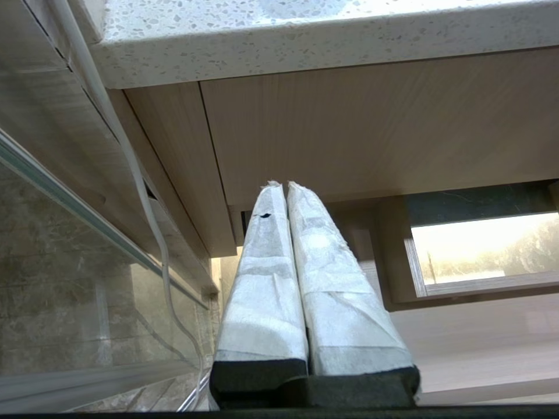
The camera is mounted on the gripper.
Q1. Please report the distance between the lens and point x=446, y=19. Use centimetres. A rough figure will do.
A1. The depth of point x=446, y=19 is 23 cm.

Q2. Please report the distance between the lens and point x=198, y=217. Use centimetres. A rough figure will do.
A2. The depth of point x=198, y=217 is 56 cm.

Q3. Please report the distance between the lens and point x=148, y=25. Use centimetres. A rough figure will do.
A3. The depth of point x=148, y=25 is 22 cm.

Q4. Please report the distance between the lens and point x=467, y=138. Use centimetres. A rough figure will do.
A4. The depth of point x=467, y=138 is 42 cm.

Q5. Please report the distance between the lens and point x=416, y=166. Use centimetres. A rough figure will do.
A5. The depth of point x=416, y=166 is 48 cm.

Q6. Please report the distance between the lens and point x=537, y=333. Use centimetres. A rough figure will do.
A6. The depth of point x=537, y=333 is 73 cm.

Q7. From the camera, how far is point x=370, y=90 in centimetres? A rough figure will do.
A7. From the lens, point x=370, y=90 is about 31 cm away.

